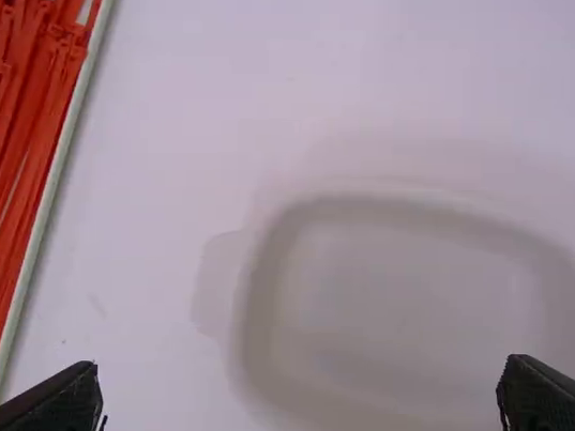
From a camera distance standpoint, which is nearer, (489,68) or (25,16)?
(489,68)

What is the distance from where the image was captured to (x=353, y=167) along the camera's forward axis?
0.276 meters

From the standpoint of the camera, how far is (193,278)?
278 mm

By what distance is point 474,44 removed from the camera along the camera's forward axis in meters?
0.279

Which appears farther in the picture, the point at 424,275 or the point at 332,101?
the point at 332,101

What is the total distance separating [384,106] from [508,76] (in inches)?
3.25

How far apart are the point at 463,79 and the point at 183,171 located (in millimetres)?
197

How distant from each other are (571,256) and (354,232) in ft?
0.394

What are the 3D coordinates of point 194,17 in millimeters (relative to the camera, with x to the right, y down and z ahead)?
(-67, -143, 308)

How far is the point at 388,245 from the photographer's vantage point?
0.860 feet

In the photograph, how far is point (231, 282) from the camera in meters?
0.232

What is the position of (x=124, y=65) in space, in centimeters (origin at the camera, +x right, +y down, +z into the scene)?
(-11.7, -10.8, 30.9)

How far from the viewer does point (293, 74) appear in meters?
0.292

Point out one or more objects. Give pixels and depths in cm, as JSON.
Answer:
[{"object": "white rectangular container", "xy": [406, 309], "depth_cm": 25.5}]

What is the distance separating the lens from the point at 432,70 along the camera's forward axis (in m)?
0.280

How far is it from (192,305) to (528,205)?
0.734 ft

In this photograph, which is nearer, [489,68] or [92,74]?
[489,68]

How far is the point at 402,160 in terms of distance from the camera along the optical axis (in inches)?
10.73
